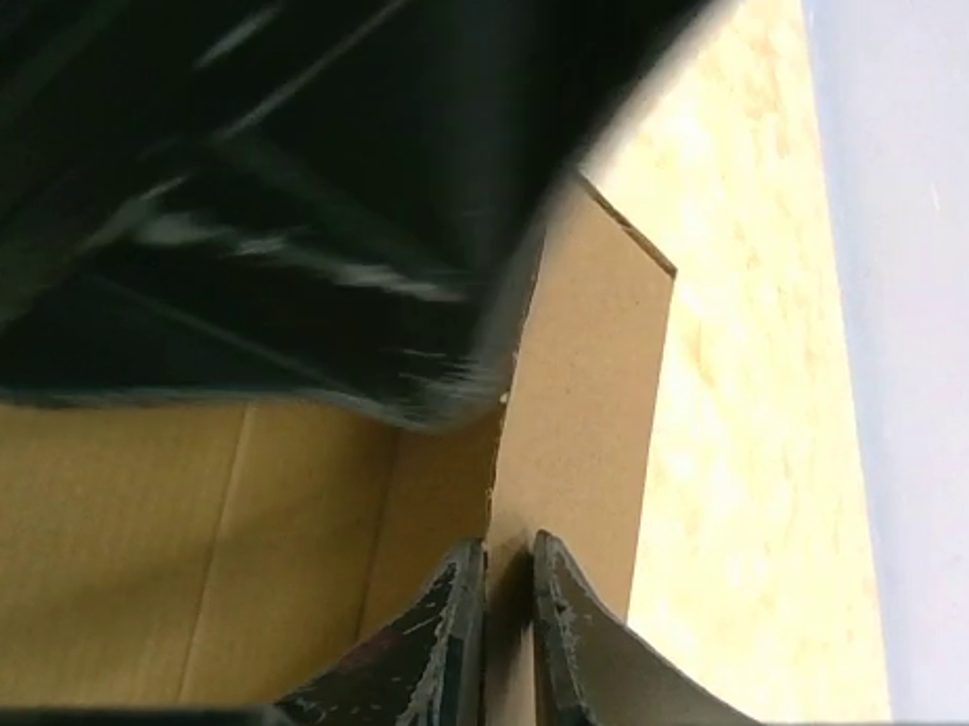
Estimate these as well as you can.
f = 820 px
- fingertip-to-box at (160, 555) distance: 8.9 cm
